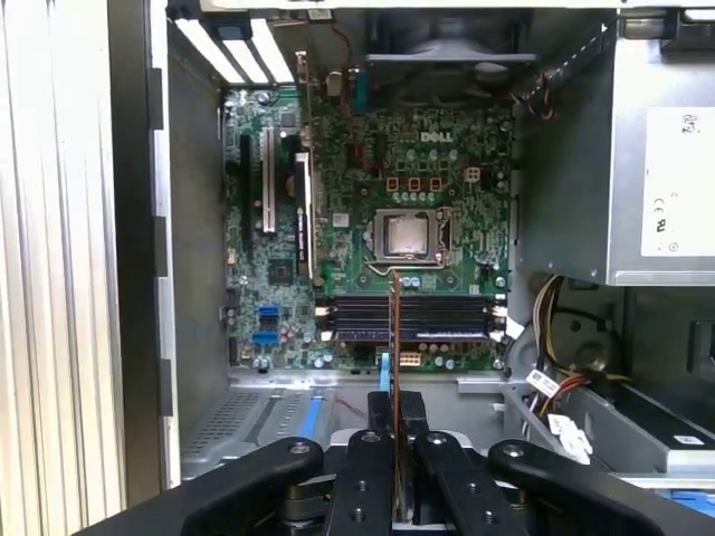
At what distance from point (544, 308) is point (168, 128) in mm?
320

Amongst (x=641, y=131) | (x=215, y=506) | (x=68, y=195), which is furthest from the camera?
(x=68, y=195)

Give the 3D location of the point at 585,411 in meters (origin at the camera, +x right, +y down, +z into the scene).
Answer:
(0.174, 0.106, 0.335)

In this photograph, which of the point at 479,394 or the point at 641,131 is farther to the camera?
the point at 479,394

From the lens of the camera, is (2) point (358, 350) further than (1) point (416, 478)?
Yes

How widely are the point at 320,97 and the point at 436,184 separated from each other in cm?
12.0

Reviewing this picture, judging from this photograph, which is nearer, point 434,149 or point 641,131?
point 641,131

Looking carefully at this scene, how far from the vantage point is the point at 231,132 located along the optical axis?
1.235ft

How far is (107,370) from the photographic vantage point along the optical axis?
0.410 meters

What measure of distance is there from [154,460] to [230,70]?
11.02 inches

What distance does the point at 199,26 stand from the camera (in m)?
0.264

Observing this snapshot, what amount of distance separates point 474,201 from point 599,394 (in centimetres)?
18.0

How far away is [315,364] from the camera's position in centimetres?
39.3

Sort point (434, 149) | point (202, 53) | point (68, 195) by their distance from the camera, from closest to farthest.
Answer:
point (202, 53) < point (434, 149) < point (68, 195)

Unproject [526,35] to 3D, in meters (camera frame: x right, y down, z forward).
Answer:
(0.091, -0.128, 0.235)

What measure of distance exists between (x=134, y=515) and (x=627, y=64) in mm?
280

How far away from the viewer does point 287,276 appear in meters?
0.386

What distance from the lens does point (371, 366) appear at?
1.286 feet

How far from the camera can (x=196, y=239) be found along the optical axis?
32.8 cm

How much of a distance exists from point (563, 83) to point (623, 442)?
239 millimetres

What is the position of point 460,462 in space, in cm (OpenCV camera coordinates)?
(2.4, 4.4, 10.2)

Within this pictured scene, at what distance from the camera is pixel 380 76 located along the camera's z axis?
0.261 meters

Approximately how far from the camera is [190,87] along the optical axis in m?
0.315
